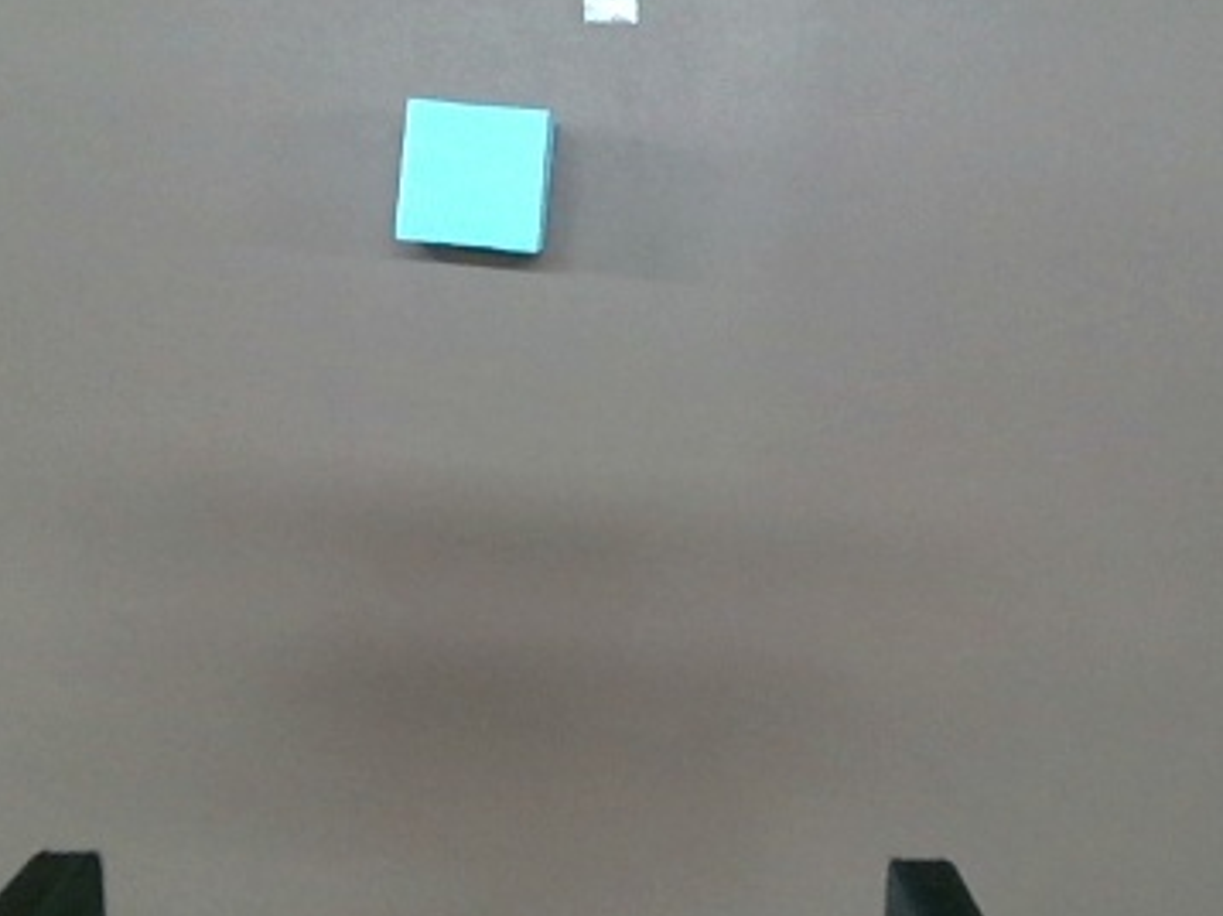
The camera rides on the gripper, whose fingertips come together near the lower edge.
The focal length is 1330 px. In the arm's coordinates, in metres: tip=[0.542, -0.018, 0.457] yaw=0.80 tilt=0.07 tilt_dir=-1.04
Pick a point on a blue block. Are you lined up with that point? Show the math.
Blue block: pixel (473, 162)
Where the gripper would land: (581, 361)
Error right in the picture ≈ -0.043 m
Error up in the picture ≈ 0.092 m
Picture right, in the arm's axes = (cos(yaw), sin(yaw)) = (cos(0.80), sin(0.80)) = (0.697, 0.717)
Picture up, in the arm's axes = (-sin(yaw), cos(yaw)) = (-0.717, 0.697)
Move = error right × picture right + error up × picture up = -0.043 × (0.697, 0.717) + 0.092 × (-0.717, 0.697) = (-0.096, 0.033) m
Goal = tip + move = (0.542, -0.018) + (-0.096, 0.033) = (0.446, 0.015) m
Length of the move = √((-0.096)² + 0.033²) = 0.102 m
Lined up (within 0.02 m)? 0.102 ≥ 0.02, so no
